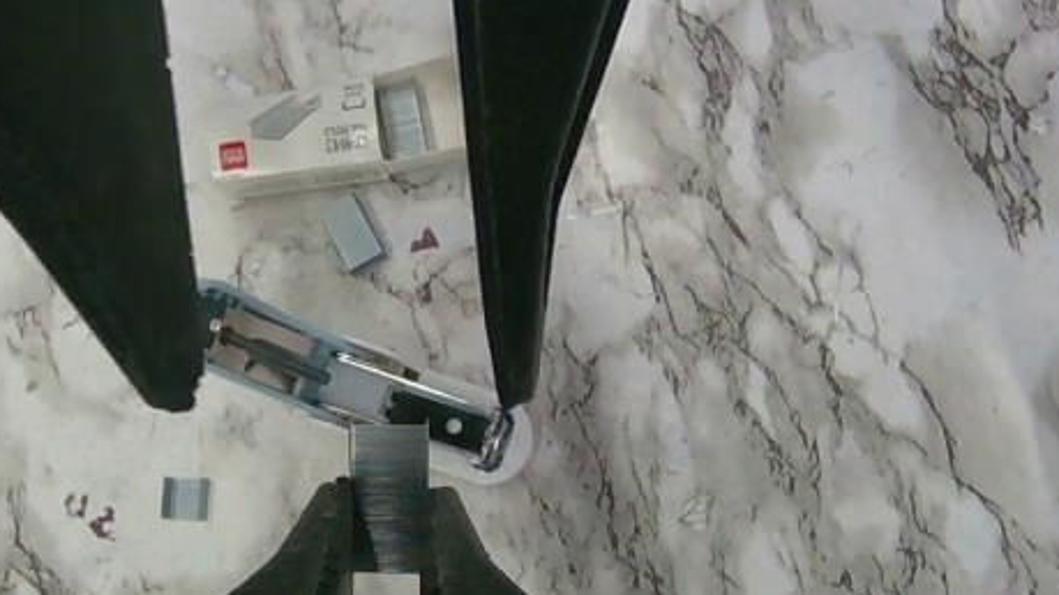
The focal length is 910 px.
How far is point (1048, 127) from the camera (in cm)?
25.8
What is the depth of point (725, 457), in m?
0.258
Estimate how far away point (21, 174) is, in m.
0.103
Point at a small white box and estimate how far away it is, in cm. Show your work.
Location: (374, 130)
Edge pixels: (327, 88), (346, 185)
Span in the image = √((346 - 327)² + (185 - 88)²) = 99 px
Actual span ≈ 3.0 cm
Distance = focal length · actual span / span in the image = 910 · 3.0 / 99 = 27.6 cm
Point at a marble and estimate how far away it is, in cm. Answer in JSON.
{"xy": [873, 167], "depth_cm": 26.5}
